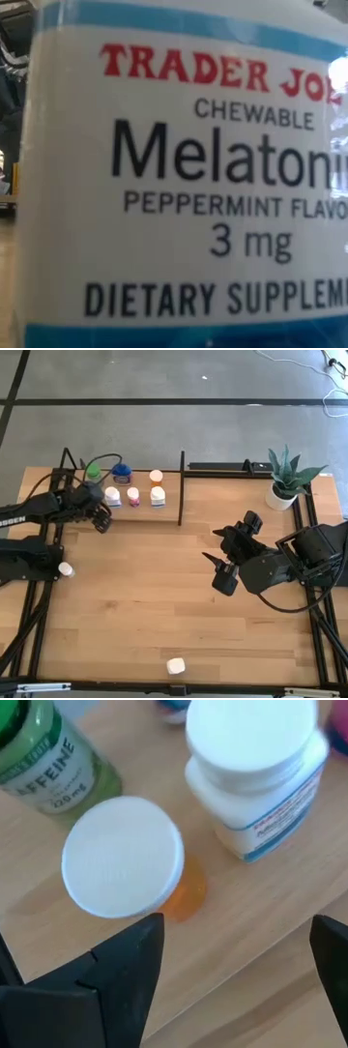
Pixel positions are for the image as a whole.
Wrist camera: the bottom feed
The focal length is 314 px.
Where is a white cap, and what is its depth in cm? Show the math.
Pixel: (126, 858)
Edges: (62, 857), (184, 857)
Apparent size = 184 - 62 = 122 px
True size ≈ 4.3 cm
Depth = focal length · true size / apparent size = 314 · 4.3 / 122 = 11.1 cm
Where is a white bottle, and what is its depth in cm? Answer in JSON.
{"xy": [256, 767], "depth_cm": 8.8}
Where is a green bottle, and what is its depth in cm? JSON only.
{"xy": [15, 744], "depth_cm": 11.5}
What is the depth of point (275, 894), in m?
0.159
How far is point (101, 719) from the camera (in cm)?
19.8
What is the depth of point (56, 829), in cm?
18.7
